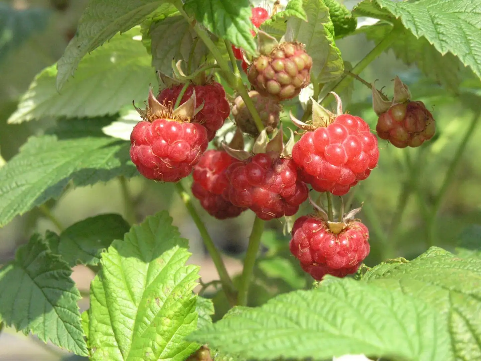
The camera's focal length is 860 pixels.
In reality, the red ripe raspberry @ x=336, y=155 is 1.8 cm wide.
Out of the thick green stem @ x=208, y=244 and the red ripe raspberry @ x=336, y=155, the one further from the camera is the thick green stem.
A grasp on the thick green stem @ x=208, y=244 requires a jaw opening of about 0.2 cm.
